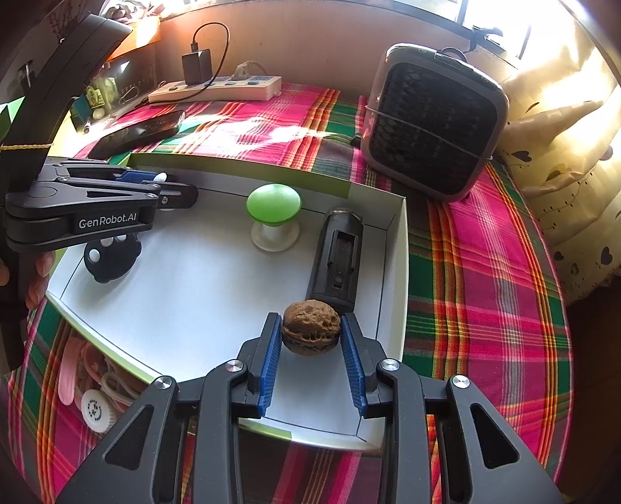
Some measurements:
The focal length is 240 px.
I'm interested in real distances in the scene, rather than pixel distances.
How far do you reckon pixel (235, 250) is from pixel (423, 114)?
17.6 cm.
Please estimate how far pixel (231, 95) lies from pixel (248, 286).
32.9 cm.
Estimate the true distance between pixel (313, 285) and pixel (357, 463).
10.4 cm.
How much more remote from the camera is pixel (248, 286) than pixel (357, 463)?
4.9 cm.
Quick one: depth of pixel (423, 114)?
14.6 cm.
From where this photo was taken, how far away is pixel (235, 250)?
15.3 cm.
